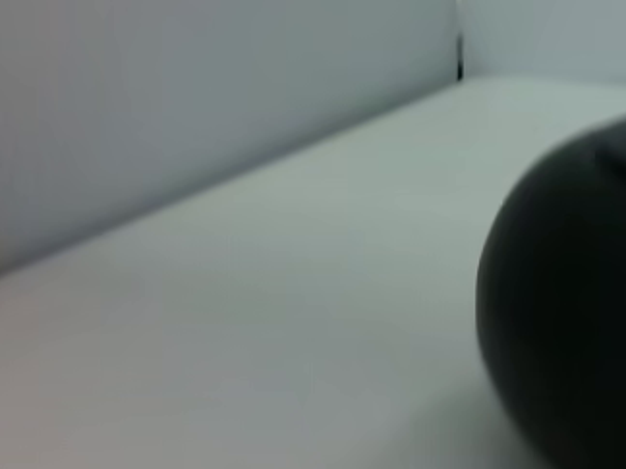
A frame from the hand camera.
distance from camera to the spot at (114, 122) - 52.6 centimeters
distance from camera to the spot at (232, 388) - 38.0 centimeters
distance from camera to the spot at (501, 12) - 76.9 centimeters
